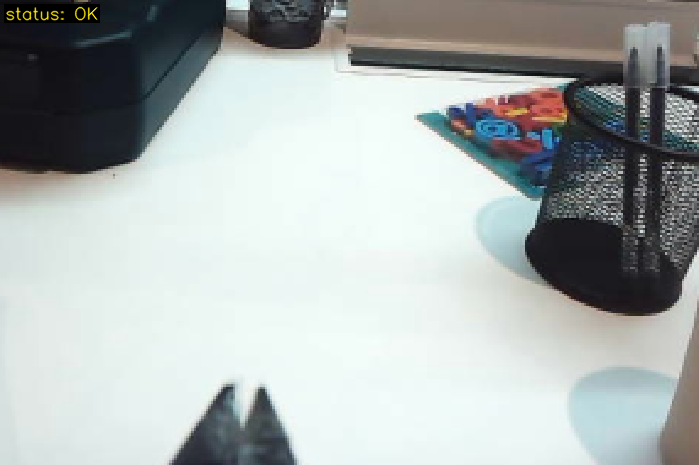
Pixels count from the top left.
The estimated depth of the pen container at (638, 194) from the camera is 32.9 cm.
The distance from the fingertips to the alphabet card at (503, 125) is 44.6 cm.
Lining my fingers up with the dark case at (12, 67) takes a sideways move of 16.5 cm left.
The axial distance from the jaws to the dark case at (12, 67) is 30.0 cm.
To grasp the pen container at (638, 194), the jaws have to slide right.
